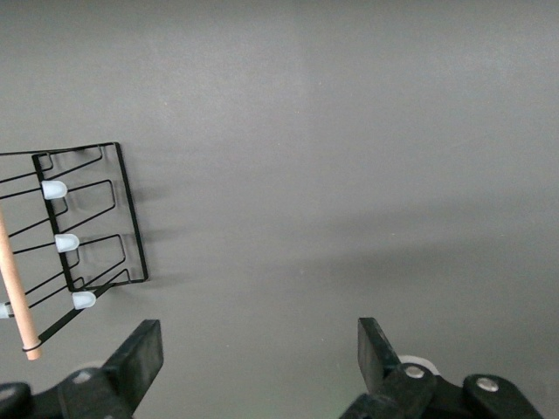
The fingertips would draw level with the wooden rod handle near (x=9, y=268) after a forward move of 20.6 cm.
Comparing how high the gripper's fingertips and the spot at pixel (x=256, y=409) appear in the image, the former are higher.
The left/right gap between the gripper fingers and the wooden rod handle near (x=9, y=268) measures 29.3 cm to the left.
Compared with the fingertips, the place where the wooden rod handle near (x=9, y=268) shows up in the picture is higher.
